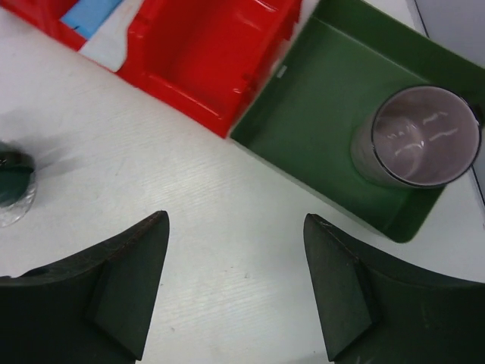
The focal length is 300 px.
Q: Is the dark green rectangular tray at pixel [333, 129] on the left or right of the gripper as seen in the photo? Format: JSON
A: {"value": "right"}
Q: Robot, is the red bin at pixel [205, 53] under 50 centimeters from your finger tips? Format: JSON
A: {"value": true}
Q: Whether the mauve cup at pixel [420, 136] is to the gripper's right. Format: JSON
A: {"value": true}
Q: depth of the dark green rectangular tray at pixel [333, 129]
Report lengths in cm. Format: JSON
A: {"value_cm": 34.0}
